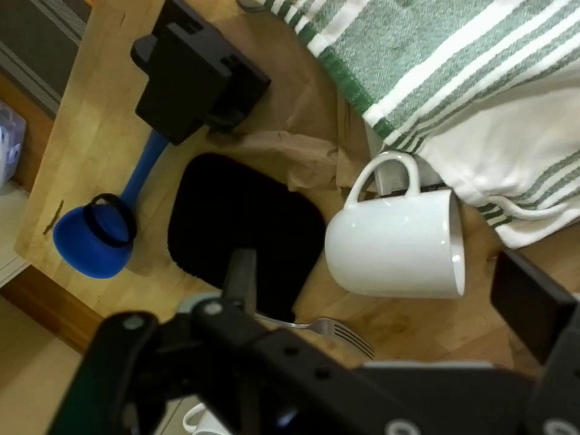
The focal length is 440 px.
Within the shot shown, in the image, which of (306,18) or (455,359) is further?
(455,359)

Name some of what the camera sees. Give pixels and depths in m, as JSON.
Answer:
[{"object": "striped towel", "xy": [492, 103], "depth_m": 0.299}]

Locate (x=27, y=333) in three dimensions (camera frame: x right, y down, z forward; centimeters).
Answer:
(-128.6, 57.1, 217.0)

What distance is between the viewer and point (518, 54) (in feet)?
0.868

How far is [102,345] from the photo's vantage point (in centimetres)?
9.9

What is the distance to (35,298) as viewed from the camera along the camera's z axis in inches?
89.21

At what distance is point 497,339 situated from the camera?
429 mm

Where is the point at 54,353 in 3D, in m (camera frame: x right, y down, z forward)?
(-1.164, 0.673, 2.185)

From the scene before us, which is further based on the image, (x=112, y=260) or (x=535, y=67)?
(x=112, y=260)

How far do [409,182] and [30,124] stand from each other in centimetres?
193.9

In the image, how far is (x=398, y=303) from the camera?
1.464ft

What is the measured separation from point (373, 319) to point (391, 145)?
221 mm

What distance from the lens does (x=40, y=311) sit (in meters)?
2.322

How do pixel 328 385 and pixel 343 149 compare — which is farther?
pixel 343 149

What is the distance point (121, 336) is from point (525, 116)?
29.6 cm

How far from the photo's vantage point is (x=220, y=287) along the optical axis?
1.655 ft

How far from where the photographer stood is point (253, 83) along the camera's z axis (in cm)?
35.6
